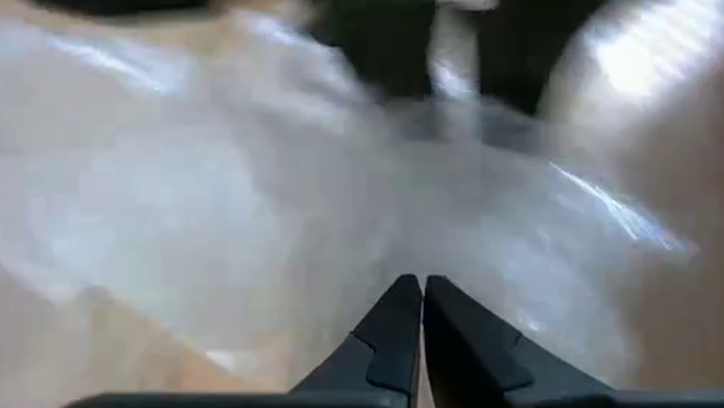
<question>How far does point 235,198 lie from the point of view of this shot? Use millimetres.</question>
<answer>It's about 222 mm away.</answer>
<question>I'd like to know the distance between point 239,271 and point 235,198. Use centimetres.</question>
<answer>Just about 3.5 cm.</answer>
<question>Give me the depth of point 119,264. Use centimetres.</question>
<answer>Approximately 21.0 cm.</answer>
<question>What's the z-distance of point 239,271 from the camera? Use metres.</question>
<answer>0.210 m or so.</answer>
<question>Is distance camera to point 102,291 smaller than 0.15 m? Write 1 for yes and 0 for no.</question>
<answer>0</answer>
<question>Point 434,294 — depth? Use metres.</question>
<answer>The depth is 0.092 m.</answer>
